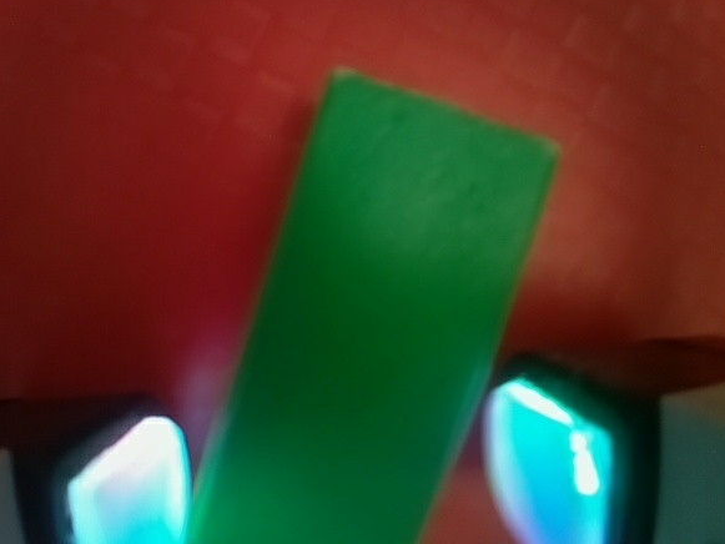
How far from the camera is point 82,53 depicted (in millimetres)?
65

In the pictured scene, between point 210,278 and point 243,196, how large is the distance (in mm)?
16

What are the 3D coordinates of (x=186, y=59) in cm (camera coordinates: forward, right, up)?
(6.8, -3.0, 3.7)

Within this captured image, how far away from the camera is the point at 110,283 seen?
0.228ft

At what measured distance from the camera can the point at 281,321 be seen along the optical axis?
0.212 feet

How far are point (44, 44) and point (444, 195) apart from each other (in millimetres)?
74

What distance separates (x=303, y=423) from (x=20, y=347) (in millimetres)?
54

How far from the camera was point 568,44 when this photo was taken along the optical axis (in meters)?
0.076

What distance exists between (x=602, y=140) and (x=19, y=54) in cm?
10.9

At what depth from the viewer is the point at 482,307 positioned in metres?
0.068

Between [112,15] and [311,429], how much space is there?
0.259ft

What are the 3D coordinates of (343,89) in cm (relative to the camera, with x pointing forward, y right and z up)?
(6.3, -0.3, 2.8)

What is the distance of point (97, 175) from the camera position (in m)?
0.068

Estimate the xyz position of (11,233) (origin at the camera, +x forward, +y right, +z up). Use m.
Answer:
(0.066, -0.062, 0.007)

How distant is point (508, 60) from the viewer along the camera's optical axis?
0.075m

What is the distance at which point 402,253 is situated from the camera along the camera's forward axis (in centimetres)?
6.6

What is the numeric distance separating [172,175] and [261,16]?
0.105 feet

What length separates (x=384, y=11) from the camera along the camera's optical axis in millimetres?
71
